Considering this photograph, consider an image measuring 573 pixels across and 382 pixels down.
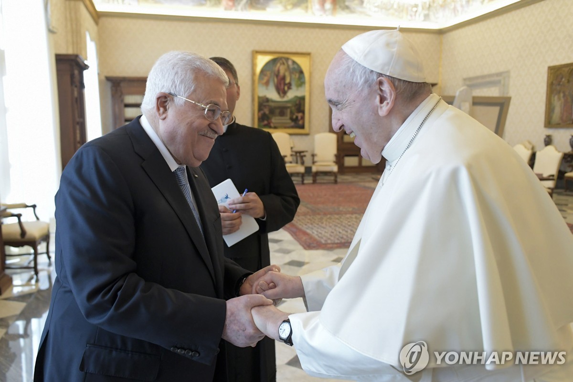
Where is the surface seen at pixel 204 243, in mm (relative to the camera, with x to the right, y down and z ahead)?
(-296, 190, 1659)

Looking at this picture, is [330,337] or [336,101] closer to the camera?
[330,337]

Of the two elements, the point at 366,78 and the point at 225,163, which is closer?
the point at 366,78

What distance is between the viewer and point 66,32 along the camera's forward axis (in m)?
9.54

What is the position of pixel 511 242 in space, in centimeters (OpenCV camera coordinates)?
(66, 15, 135)

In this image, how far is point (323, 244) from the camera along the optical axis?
6.91 meters

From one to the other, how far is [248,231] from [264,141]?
2.12ft

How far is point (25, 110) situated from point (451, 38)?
14.3 m

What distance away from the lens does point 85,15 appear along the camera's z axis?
11.7 m

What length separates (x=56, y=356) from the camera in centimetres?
154

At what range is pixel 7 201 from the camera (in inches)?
255

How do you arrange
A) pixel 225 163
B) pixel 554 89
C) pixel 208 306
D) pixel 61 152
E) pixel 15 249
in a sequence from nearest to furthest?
pixel 208 306 → pixel 225 163 → pixel 15 249 → pixel 61 152 → pixel 554 89

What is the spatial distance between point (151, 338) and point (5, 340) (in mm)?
3041

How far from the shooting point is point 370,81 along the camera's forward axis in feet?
5.16

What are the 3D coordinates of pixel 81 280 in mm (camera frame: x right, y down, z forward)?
(-611, 267, 1369)

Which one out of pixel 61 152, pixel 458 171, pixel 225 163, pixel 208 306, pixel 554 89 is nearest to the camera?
pixel 458 171

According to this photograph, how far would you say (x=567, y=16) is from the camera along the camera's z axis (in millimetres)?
11891

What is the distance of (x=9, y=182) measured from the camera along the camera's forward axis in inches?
256

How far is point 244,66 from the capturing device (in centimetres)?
1556

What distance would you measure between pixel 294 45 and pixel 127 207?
15236mm

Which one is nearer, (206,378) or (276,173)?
(206,378)

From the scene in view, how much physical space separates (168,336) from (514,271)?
3.54 feet

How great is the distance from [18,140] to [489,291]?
7462 millimetres
